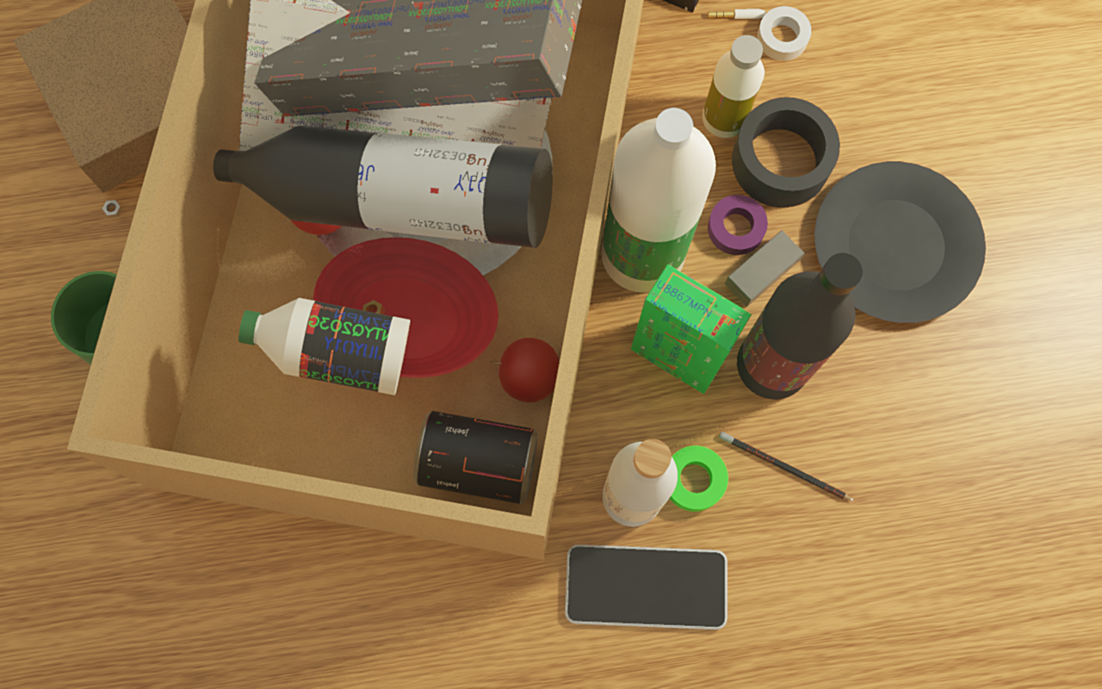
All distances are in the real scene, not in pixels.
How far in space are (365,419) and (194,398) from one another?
0.176m

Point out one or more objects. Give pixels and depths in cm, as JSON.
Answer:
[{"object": "pencil", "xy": [783, 466], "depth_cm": 122.3}, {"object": "block", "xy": [764, 268], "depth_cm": 125.8}]

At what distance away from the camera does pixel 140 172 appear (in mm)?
1303

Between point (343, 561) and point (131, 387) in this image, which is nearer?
point (131, 387)

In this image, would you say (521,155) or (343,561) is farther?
(343,561)

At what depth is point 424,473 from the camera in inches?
45.69

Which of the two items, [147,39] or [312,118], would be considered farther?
[147,39]

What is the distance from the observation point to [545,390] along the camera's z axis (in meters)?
1.198

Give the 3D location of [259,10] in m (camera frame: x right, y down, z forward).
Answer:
(-0.259, -0.297, 1.087)

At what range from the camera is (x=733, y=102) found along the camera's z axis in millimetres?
1241

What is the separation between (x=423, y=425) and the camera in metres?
1.167

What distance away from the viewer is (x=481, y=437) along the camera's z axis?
1160mm

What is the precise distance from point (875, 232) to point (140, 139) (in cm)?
76.8

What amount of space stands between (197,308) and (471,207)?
0.345 m

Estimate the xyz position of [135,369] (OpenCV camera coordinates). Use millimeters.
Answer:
(-371, 23, 1090)

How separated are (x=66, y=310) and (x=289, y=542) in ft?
1.039

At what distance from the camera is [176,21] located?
4.184 ft

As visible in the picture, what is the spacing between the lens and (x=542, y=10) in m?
1.011
